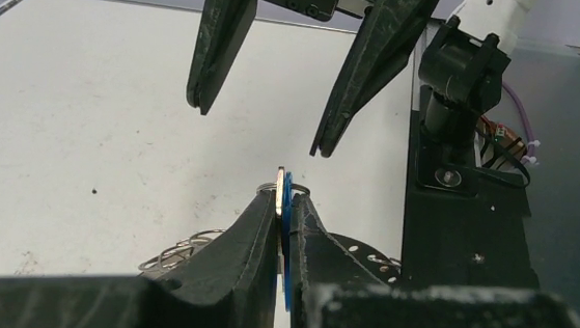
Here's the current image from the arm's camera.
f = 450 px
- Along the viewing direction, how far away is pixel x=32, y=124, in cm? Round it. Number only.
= 58
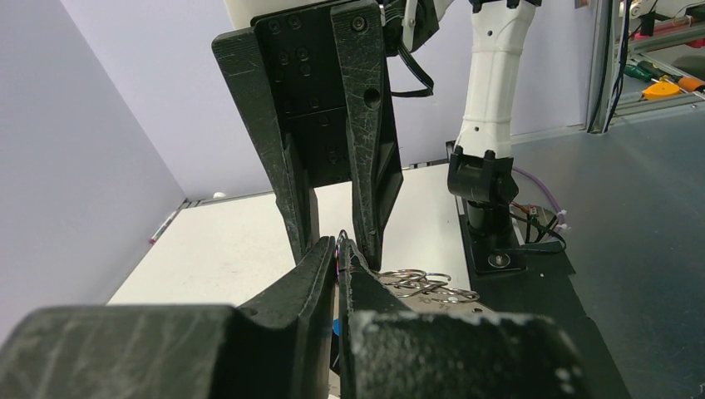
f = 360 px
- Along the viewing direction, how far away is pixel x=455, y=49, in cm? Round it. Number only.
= 71
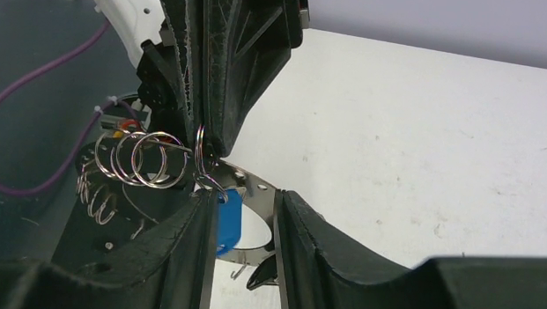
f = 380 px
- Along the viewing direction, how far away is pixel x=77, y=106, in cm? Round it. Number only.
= 52
